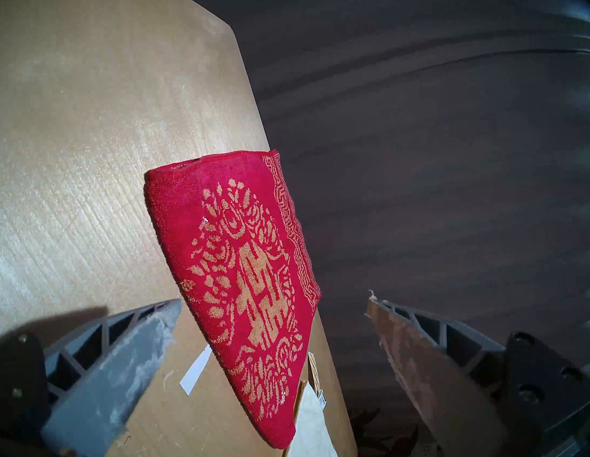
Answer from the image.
[request] How far from the camera would you say the spot at pixel (x=186, y=102) is?
[reply] 9.8 inches.
[request] How far off is the spot at pixel (x=182, y=181) from the spot at pixel (x=186, y=102)?
[reply] 4.3 inches.
[request] i need the depth for the spot at pixel (x=480, y=257)
[reply] 39.2 inches.
[request] As seen in the photo, which lies farther from the camera: the spot at pixel (x=391, y=266) or the spot at pixel (x=450, y=138)?
[reply] The spot at pixel (x=391, y=266).
[request] What's the range from the camera to the spot at pixel (x=208, y=97)?
[reply] 11.6 inches.
